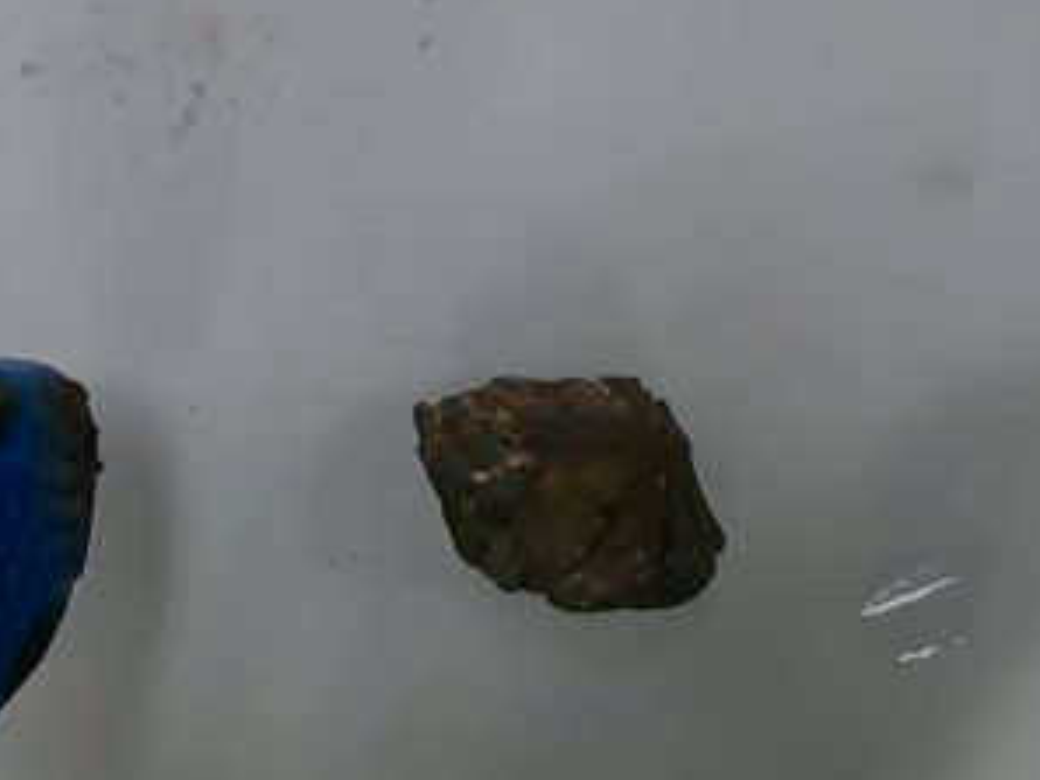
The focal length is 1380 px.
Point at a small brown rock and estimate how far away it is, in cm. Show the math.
Pixel: (569, 491)
Edge pixels: (435, 494), (702, 494)
Apparent size = 702 − 435 = 267 px
True size ≈ 2.2 cm
Depth = focal length × true size ÷ apparent size = 1380 × 2.2 ÷ 267 = 11.4 cm
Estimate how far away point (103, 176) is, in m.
0.118
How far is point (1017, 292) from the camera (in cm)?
12.0
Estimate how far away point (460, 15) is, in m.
0.112
